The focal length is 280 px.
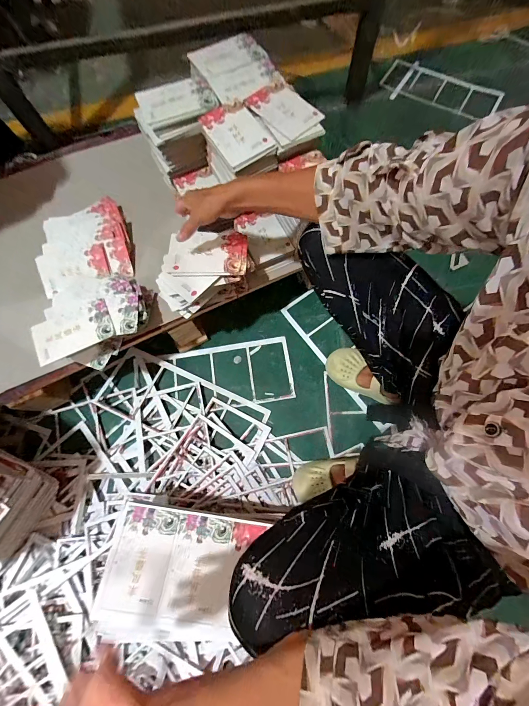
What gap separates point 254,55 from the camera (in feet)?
1.867

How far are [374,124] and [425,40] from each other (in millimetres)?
393

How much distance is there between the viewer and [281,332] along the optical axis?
72.1 centimetres

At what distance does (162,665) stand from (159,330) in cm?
60.2

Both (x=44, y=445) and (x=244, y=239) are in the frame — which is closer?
(x=244, y=239)

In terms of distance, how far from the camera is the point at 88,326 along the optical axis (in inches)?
20.37

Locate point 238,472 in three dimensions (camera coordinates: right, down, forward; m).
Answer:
(-0.057, 0.263, 0.608)

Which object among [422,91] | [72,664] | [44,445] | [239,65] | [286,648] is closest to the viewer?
[286,648]

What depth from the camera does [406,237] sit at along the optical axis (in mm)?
322

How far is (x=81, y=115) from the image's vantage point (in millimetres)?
961

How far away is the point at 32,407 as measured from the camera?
0.613 meters

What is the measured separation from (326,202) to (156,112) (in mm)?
429

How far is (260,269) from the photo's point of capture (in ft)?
1.946

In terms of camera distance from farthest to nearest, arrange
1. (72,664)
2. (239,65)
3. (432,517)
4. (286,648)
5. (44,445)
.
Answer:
(44,445), (239,65), (72,664), (432,517), (286,648)

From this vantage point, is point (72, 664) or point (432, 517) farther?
point (72, 664)

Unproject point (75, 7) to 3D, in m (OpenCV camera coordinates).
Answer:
(-0.734, -1.345, 1.093)

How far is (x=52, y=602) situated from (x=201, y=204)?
0.744m

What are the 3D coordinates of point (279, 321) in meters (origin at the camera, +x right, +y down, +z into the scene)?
(0.039, -0.083, 0.728)

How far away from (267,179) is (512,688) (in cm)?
50.8

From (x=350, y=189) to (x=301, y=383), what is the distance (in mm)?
445

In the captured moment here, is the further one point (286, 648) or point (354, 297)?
point (354, 297)

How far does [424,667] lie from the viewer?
0.189 meters

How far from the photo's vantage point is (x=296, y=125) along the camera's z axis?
51.2 cm
